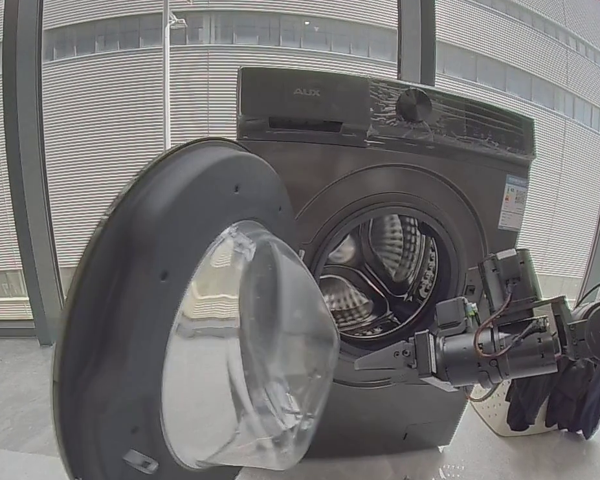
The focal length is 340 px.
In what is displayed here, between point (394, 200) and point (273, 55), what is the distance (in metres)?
0.92

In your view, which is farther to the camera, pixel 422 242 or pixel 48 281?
pixel 48 281

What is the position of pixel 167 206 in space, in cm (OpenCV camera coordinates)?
(-9.6, -2.7, 24.0)

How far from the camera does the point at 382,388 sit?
27.66 inches

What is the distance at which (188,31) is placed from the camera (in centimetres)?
115.5

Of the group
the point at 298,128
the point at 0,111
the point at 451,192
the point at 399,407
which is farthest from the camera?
the point at 0,111

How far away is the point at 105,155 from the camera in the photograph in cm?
118.4

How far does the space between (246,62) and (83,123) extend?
656 millimetres

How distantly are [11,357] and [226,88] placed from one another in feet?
4.45

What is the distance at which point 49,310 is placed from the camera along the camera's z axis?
1124mm

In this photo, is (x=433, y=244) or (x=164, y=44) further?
(x=164, y=44)

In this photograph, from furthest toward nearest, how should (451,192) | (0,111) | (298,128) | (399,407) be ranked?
(0,111), (399,407), (451,192), (298,128)

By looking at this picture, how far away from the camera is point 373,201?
61.7cm

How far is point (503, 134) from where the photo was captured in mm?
624

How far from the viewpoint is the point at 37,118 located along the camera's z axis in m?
1.06

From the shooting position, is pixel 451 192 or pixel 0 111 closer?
pixel 451 192

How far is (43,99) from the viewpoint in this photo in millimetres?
1079

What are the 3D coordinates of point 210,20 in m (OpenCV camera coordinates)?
(-0.297, -0.841, 1.164)

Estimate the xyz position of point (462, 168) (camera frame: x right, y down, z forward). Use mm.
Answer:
(304, -141, 625)

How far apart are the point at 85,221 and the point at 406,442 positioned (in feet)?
4.53

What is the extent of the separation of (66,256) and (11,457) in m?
0.88

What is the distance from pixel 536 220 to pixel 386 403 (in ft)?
5.02

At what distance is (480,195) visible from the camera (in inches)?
25.39
